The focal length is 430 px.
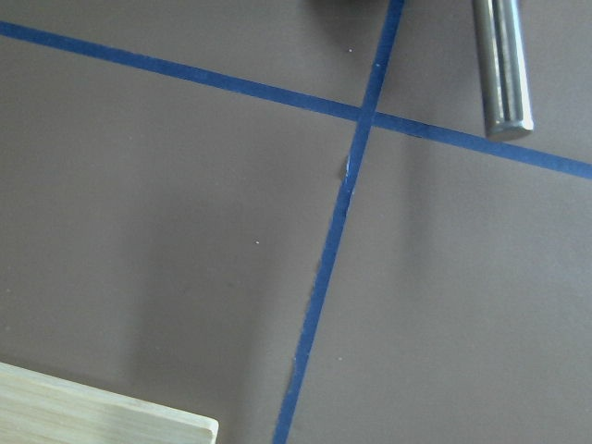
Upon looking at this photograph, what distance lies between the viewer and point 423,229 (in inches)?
11.78

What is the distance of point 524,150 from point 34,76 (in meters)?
0.352

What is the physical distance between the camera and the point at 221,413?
12.07 inches

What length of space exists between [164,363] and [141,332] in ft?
0.092

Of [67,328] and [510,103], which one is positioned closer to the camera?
[510,103]

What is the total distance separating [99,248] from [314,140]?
0.172m

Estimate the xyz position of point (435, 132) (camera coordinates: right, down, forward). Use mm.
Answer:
(96, -61, 298)

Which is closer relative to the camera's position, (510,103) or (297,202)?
(510,103)

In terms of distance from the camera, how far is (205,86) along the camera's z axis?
303 mm

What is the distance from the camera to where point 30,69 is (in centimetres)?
30.7

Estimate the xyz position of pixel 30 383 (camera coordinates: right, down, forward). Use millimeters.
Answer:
(-186, 114, 298)

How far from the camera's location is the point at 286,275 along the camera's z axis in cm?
30.3

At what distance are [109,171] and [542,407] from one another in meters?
0.349

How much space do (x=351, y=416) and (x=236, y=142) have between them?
0.691 feet

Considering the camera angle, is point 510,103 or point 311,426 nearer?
point 510,103

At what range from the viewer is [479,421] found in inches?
11.82

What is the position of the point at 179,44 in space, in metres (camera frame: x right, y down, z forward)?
(-0.083, -0.125, 0.303)

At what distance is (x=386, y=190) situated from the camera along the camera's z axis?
30.0 centimetres

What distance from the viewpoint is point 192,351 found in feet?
1.006

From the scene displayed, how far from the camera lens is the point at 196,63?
30.3cm

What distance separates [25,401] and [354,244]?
10.06 inches
